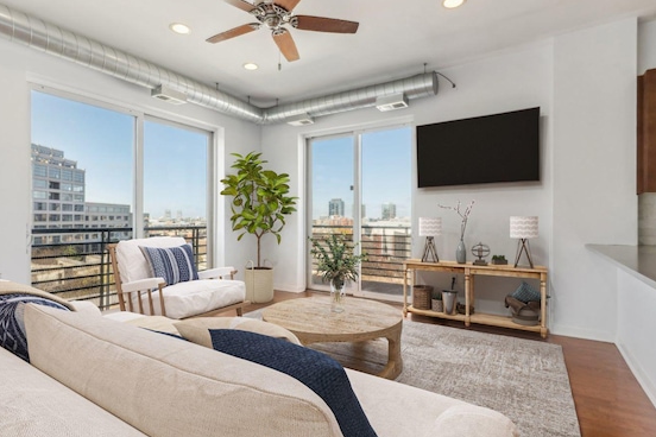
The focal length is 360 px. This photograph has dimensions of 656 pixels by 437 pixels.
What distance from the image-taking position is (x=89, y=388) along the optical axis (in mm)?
713

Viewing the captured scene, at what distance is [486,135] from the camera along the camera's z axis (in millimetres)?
3949

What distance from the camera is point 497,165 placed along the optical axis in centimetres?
389

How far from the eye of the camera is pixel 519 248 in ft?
12.6

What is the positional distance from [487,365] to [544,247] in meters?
1.66

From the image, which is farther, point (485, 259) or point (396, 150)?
point (396, 150)

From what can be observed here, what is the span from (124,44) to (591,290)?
199 inches

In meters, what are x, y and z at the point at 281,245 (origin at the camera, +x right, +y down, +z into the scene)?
(-0.75, 0.42, 5.58)

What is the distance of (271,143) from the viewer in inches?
224

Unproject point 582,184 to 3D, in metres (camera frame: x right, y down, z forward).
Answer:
(2.38, -0.32, 3.48)

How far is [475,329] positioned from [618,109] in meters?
2.39

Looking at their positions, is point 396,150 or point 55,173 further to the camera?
point 396,150

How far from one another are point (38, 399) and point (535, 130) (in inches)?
166

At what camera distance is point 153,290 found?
3171mm

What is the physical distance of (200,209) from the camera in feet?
16.4

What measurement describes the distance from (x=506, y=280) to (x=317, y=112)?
301 centimetres

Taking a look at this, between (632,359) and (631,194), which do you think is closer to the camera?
(632,359)

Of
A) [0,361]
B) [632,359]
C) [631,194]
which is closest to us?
[0,361]

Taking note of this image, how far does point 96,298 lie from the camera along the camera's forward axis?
12.6 ft

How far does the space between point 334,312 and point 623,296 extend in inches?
98.3

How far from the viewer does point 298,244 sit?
17.9 feet

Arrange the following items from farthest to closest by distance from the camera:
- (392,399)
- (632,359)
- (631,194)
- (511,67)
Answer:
(511,67) > (631,194) > (632,359) > (392,399)

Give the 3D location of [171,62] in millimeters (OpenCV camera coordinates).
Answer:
(-1733, -1727, 3894)
